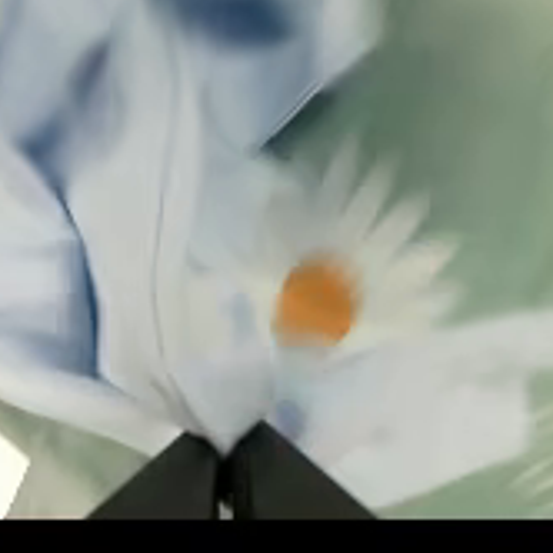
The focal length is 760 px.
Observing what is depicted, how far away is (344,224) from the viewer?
35.8 centimetres

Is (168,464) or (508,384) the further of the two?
(508,384)

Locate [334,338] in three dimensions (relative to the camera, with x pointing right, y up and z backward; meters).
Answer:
(0.027, -0.029, -0.360)

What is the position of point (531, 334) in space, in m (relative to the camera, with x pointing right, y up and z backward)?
(0.110, -0.025, -0.339)

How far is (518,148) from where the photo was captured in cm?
32.5

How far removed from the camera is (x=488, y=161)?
331 mm

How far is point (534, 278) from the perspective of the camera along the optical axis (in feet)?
1.099

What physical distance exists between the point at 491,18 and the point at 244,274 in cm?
15.2

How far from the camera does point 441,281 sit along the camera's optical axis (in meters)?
0.350

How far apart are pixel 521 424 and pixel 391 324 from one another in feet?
0.229

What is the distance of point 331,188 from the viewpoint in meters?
0.357

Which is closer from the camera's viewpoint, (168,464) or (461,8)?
(168,464)

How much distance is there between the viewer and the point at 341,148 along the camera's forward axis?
35.3cm

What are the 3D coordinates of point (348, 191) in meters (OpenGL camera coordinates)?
(0.033, 0.039, -0.355)

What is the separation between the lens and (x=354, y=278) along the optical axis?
1.178 feet

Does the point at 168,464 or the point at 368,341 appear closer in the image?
the point at 168,464

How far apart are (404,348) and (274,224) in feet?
0.271

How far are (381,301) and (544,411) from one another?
0.274 ft

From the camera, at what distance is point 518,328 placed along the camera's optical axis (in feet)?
1.117

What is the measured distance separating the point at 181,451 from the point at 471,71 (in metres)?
0.226

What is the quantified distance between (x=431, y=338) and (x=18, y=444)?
231mm
